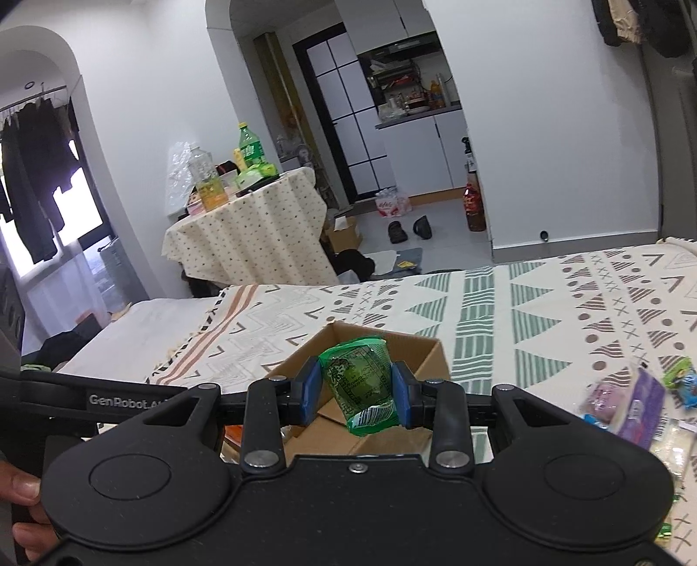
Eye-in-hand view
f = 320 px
- What depth would a depth sensor at the camera report for the spot at pixel column 174, row 191? Spell it out.
- one hundred sixty-three centimetres
- Can you tell how much farther the camera is from the spot at pixel column 365, row 142 than from the spot at pixel column 413, row 43? Spell it out.
- ninety-six centimetres
- Work out how far the spot at pixel column 433, row 122 is from the spot at pixel column 171, row 412. Spell it out.
- two hundred seventy-one centimetres
- Please tell me whether the spot at pixel column 93, row 275 or the spot at pixel column 261, row 314 is farther from the camera.
- the spot at pixel column 93, row 275
- How far off is the spot at pixel column 171, row 412 from whoever took this picture? Spell it out.
- seven centimetres
